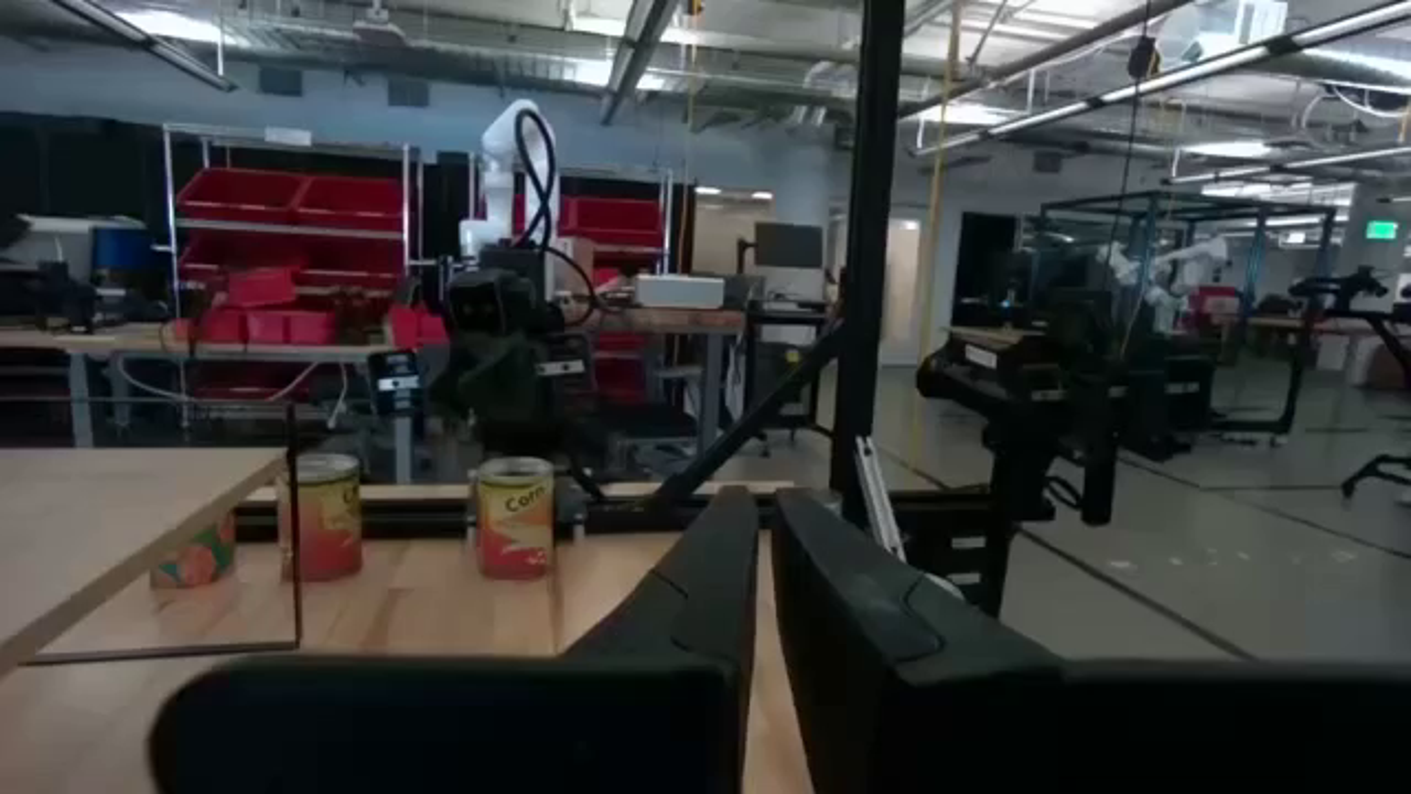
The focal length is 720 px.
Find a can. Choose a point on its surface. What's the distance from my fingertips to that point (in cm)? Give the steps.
Where the fingertips would meet: pixel (776, 528), depth ≈ 11.0 cm
Can: pixel (512, 486), depth ≈ 63.1 cm
Forward = object depth - fingertip depth = 63.1 - 11.0 = 52.1 cm
Right of the fingertips ≈ -18.5 cm
Down from the fingertips ≈ 5.4 cm
Straight-line distance = √(forward² + right² + down²) = √(52.1² + (-18.5)² + 5.4²) = 55.6 cm
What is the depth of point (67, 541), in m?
0.322
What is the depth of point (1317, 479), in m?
4.591
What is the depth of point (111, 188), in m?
4.079
